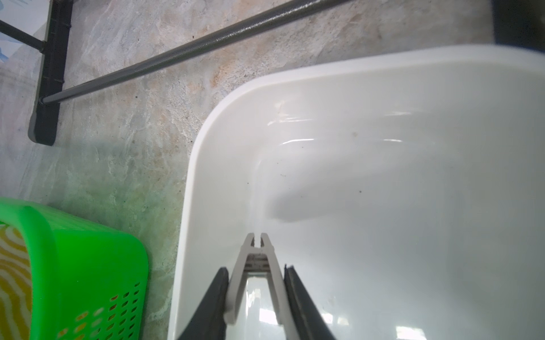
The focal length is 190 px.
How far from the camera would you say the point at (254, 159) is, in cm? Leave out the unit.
15.7
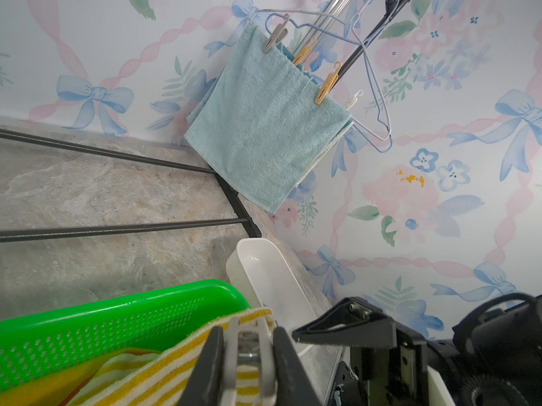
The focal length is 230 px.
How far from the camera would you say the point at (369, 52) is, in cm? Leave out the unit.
71.5
